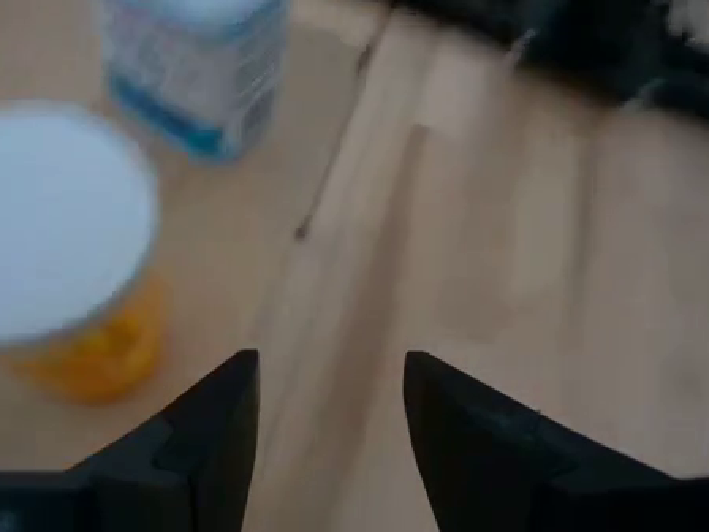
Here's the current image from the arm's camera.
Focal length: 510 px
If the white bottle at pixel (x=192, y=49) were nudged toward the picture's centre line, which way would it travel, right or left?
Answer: Right.
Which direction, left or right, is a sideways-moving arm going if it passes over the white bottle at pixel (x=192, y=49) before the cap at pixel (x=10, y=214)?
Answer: Left.
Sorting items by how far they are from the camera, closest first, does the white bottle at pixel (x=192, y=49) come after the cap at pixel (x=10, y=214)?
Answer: Yes.
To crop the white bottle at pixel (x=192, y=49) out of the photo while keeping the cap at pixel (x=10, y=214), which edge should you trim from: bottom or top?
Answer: Top.
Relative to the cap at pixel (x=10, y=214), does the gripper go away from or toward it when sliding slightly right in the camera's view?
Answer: Away from.
